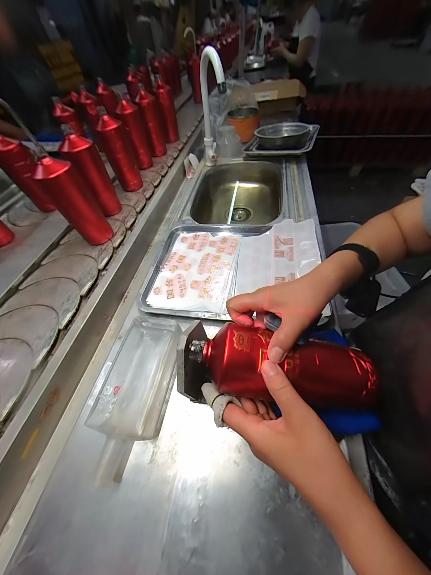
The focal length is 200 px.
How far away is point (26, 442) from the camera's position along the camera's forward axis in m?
0.306

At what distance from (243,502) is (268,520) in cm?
3.2

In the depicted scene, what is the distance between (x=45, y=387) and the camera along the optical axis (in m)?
0.326

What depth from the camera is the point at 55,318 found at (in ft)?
1.354

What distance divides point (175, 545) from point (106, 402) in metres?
0.186

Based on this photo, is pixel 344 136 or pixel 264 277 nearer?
pixel 264 277

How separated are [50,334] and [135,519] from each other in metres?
0.329

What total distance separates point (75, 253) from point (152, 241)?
0.212 meters

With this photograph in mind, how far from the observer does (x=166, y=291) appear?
45.3 cm

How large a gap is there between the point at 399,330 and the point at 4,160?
3.093ft

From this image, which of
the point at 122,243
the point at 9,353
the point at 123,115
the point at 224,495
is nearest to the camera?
the point at 224,495

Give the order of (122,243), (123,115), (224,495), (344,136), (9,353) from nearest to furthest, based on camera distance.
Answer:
(224,495), (9,353), (122,243), (123,115), (344,136)

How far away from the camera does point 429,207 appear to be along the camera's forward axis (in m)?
0.261

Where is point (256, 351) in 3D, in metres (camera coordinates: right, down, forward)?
(0.046, 0.070, 0.219)

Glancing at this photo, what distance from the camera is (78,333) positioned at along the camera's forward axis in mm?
380

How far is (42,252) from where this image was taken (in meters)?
0.529

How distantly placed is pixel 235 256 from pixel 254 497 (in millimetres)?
423

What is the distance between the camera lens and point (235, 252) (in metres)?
0.508

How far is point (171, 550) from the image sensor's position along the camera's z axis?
23.5cm

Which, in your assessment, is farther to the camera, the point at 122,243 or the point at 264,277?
the point at 122,243

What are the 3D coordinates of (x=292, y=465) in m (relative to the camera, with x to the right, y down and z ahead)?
(0.066, 0.152, 0.171)

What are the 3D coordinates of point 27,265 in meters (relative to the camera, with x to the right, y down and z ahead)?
(-0.480, -0.055, 0.509)

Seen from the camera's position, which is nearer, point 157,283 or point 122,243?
point 157,283
